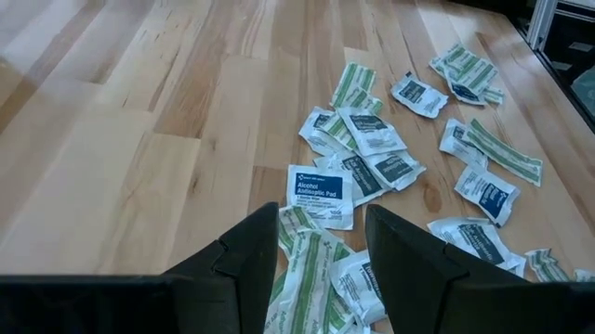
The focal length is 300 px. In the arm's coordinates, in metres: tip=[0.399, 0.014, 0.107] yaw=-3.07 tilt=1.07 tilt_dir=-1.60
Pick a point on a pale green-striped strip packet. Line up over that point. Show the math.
Pale green-striped strip packet: pixel (302, 269)
Going straight down, the gripper lands at: (287, 302)
Gap right in the image ≈ 0.008 m
Gap up in the image ≈ 0.019 m
Image right, in the arm's axes = (cos(yaw), sin(yaw)) = (cos(-3.07), sin(-3.07)) = (-0.997, -0.072)
Image up, in the arm's axes = (-sin(yaw), cos(yaw)) = (0.072, -0.997)
Move = gap right × image right + gap up × image up = 0.008 × (-0.997, -0.072) + 0.019 × (0.072, -0.997) = (-0.007, -0.020) m
Goal = tip + move = (0.399, 0.014) + (-0.007, -0.020) = (0.392, -0.006) m
Length of the move = √((-0.007)² + (-0.020)²) = 0.021 m
Lined up to begin with (within 0.02 m)? 0.021 ≥ 0.02, so no
